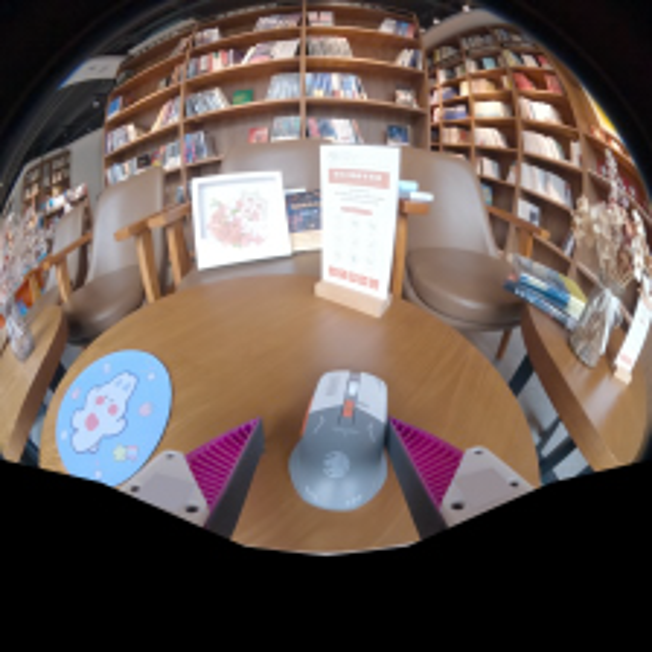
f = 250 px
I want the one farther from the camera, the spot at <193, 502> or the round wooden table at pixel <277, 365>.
the round wooden table at pixel <277, 365>
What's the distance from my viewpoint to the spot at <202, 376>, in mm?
about 245 mm
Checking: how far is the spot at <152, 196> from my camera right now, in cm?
about 74.4 cm
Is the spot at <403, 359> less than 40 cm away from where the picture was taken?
yes
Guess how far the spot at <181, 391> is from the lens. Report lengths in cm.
about 22.7 cm
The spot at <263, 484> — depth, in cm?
about 16.1 cm
